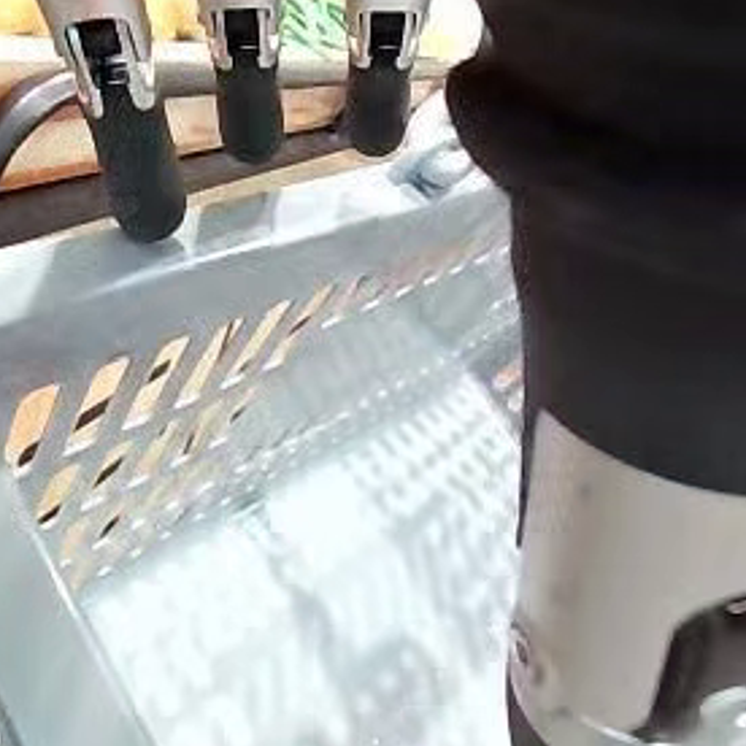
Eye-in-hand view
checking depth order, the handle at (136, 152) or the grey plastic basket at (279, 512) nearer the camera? the handle
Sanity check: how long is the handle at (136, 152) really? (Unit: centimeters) 2.9 centimeters
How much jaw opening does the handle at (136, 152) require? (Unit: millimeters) 13 millimeters
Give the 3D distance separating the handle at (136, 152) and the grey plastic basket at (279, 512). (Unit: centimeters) 22.6 centimeters
